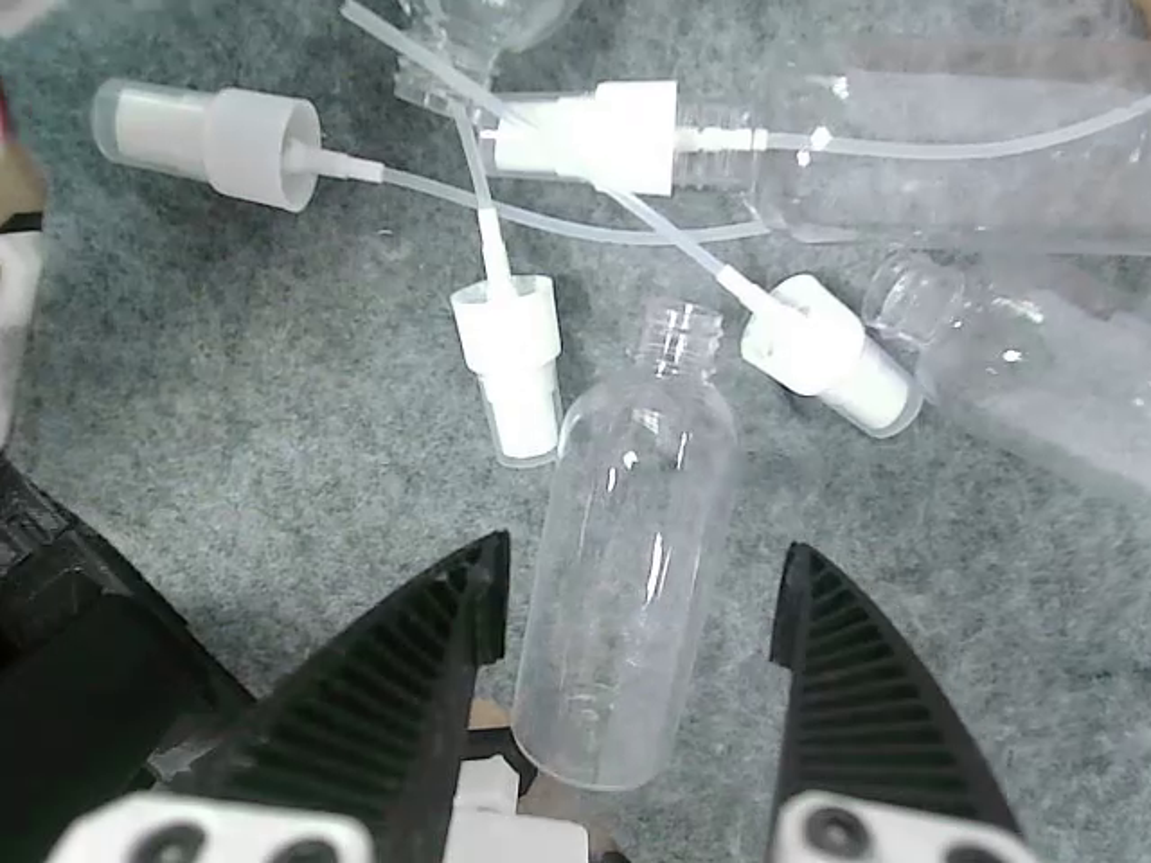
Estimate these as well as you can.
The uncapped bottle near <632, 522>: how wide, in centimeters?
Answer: 4.7 centimeters
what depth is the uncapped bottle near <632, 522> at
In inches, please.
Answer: 8.2 inches
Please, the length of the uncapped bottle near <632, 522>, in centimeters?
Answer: 13.1 centimeters
